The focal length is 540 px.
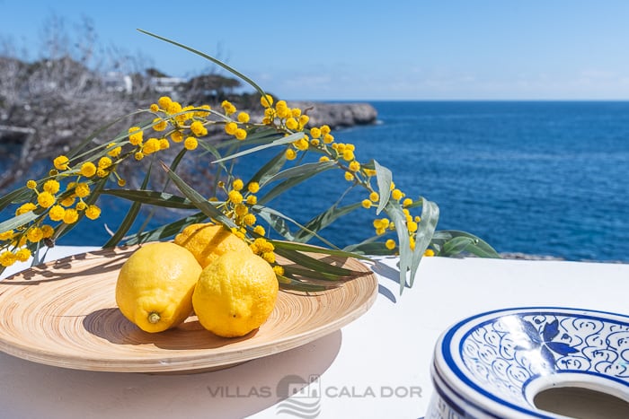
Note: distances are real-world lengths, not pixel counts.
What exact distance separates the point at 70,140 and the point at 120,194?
6.53 meters

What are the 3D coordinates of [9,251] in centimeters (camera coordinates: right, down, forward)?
(-40, 6, 71)

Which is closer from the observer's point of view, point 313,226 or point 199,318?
point 199,318

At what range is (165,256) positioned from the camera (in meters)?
0.60

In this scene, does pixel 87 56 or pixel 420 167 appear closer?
pixel 87 56

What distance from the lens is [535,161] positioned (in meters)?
22.6

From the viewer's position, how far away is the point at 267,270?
1.97 ft

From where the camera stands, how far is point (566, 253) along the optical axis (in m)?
10.9

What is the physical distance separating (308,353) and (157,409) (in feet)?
0.60

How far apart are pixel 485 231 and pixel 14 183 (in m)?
9.33

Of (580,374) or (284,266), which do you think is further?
(284,266)

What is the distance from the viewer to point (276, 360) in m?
0.61

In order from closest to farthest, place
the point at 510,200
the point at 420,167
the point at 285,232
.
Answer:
the point at 285,232
the point at 510,200
the point at 420,167

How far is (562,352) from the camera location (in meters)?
0.42

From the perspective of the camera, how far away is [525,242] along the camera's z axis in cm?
1156

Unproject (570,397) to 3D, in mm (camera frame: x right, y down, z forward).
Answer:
(186, 137, 392)

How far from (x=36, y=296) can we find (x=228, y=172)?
32 centimetres

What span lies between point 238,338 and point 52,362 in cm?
19

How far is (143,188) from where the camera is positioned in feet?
2.81

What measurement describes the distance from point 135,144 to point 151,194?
0.14 m

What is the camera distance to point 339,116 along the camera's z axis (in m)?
30.7

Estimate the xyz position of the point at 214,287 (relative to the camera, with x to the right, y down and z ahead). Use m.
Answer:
(-0.10, 0.08, 0.56)

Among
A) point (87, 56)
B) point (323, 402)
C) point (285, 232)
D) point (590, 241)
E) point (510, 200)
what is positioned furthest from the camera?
point (510, 200)
